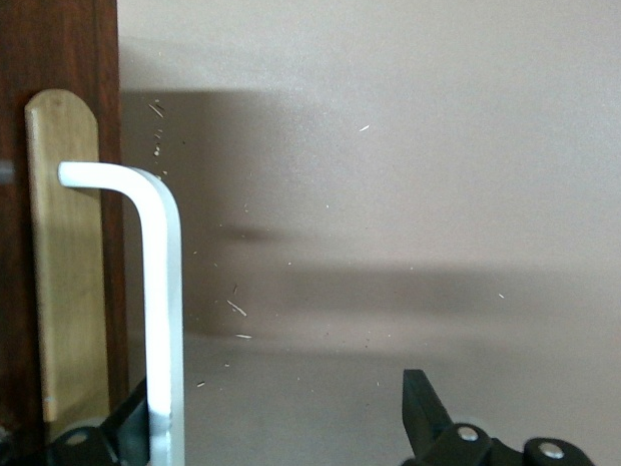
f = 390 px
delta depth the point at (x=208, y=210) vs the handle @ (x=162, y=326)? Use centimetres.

14.8

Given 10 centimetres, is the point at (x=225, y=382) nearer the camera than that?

No

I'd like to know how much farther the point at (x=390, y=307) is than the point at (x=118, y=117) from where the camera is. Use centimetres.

10.7

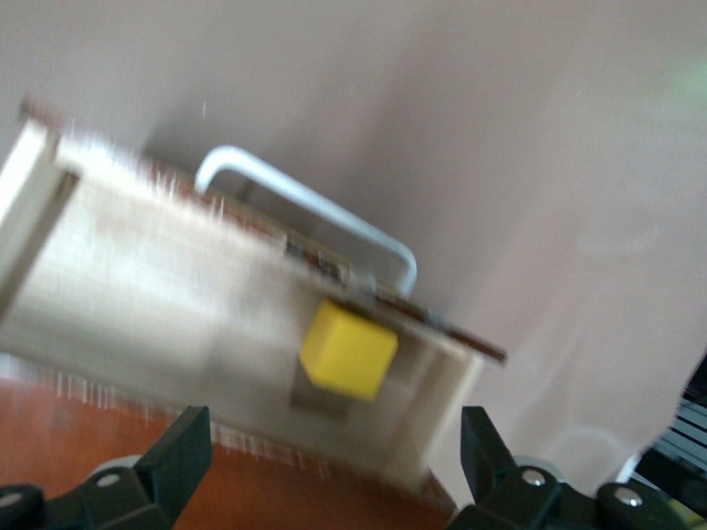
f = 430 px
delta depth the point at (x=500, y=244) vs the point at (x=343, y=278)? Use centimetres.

23.0

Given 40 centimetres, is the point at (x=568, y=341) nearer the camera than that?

No

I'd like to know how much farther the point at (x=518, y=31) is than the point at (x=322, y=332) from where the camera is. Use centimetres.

13.3

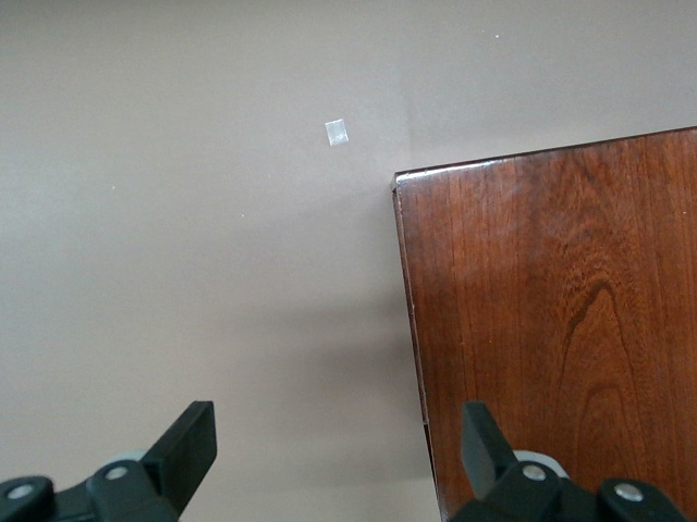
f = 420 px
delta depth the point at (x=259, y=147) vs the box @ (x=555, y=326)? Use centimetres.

19.5

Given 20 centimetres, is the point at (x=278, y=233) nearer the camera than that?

No

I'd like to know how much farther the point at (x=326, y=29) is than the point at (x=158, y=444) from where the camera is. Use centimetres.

40.0

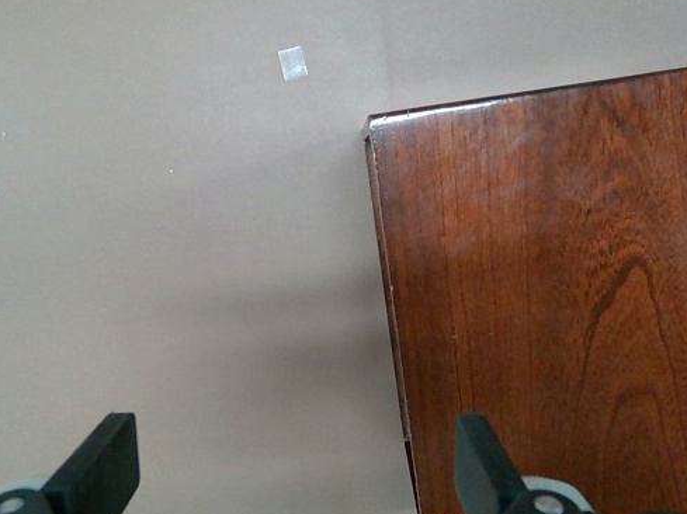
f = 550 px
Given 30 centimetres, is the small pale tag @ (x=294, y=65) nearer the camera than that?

No

